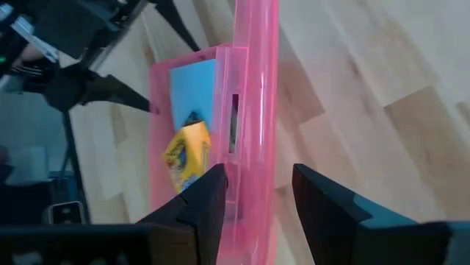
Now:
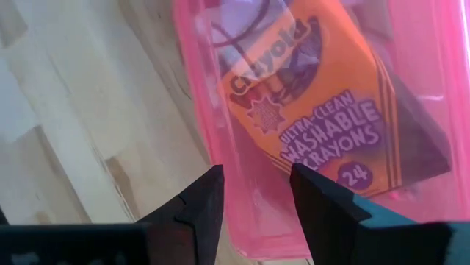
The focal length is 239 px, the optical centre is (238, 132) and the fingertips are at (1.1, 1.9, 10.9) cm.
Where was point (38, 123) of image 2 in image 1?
[121, 190]
